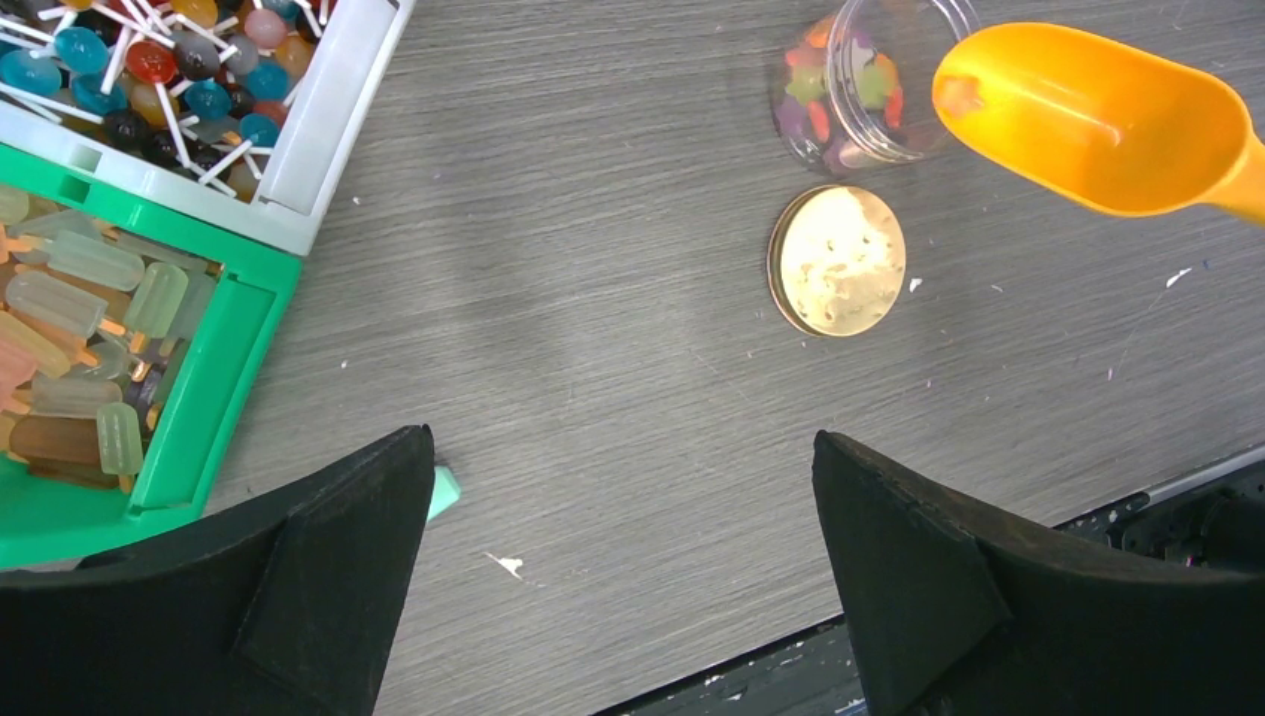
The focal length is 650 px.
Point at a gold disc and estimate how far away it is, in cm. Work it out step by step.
Location: (836, 246)
Opposite edges: (836, 187), (836, 336)
Apparent span = 336 - 187 = 149 px
Physical span ~ 8.1 cm
Depth = focal length * physical span / apparent span = 650 * 8.1 / 149 = 35.3 cm
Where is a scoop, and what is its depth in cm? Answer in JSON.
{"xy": [1104, 120], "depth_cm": 27.1}
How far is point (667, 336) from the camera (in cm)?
33.8
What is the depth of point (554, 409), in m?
0.324
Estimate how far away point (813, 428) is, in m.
0.374
